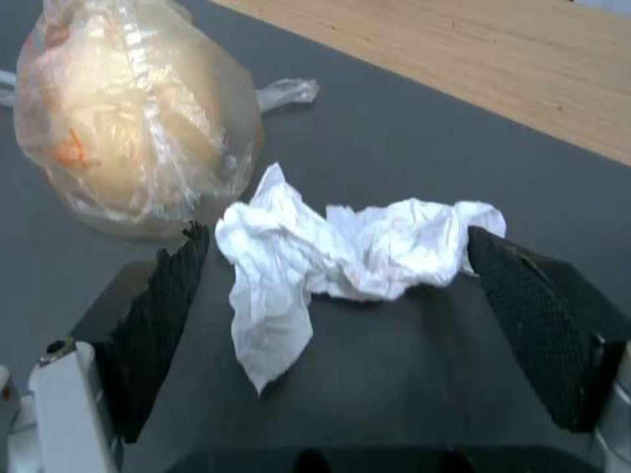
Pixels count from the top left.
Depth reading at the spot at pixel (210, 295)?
131 millimeters
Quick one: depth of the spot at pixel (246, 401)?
112 millimeters
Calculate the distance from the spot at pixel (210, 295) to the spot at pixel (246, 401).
37 millimeters
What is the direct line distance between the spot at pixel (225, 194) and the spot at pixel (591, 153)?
214 millimeters
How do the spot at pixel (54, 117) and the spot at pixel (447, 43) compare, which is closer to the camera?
the spot at pixel (54, 117)
